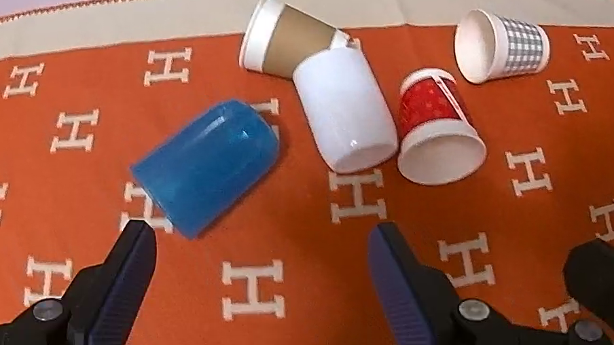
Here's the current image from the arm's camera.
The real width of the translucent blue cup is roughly 6.8 centimeters.
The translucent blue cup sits 30.3 centimeters from the camera.
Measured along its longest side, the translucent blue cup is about 10.4 centimeters.
